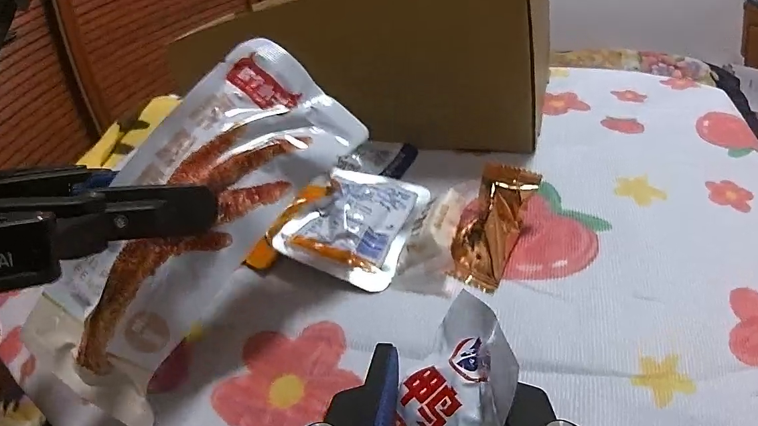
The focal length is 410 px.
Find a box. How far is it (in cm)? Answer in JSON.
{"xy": [434, 55], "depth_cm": 23.2}
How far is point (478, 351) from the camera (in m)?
0.097
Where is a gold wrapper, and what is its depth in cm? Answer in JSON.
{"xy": [483, 242], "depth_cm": 19.1}
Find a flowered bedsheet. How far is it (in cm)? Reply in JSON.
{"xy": [665, 297], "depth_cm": 16.0}
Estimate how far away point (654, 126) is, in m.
0.279
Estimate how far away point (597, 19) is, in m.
1.729
